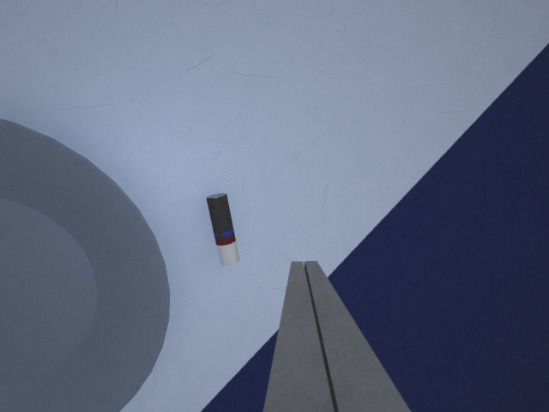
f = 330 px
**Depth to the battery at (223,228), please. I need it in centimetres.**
Around 23 centimetres.

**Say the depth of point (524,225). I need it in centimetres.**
138 centimetres or so.

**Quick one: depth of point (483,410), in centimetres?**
It's about 156 centimetres away.

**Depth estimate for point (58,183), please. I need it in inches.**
8 inches.

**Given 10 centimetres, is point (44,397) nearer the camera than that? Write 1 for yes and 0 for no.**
0

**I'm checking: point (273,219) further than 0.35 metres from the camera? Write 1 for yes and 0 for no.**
0

